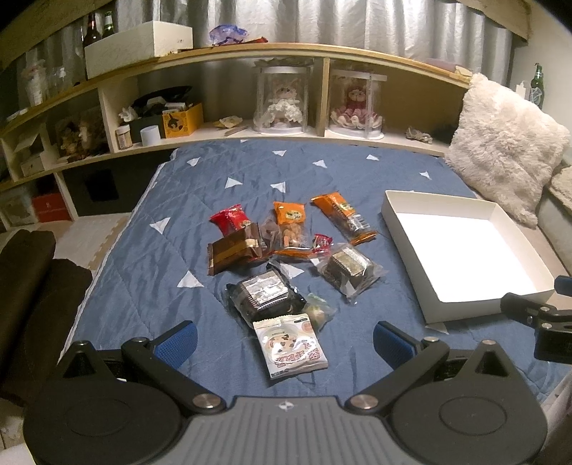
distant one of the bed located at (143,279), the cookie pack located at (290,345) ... the bed
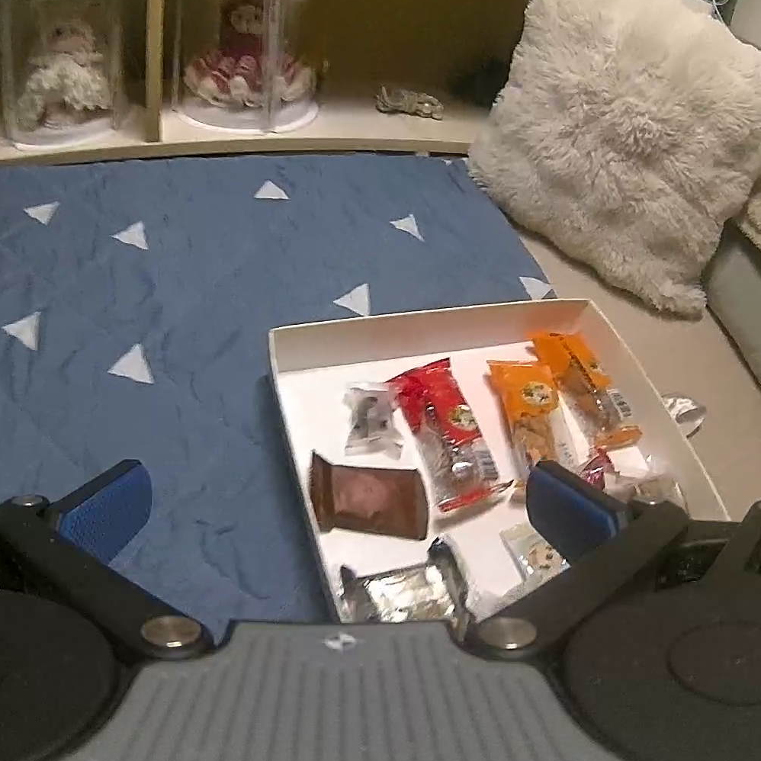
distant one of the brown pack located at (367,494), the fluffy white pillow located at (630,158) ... the fluffy white pillow
